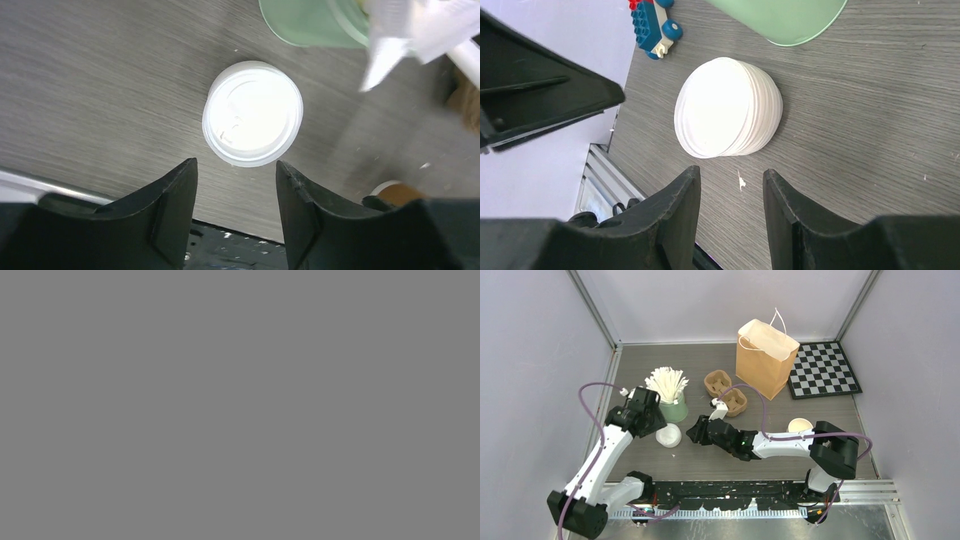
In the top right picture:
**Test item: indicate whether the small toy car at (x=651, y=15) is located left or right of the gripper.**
left

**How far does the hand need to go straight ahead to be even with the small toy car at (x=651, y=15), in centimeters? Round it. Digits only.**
30

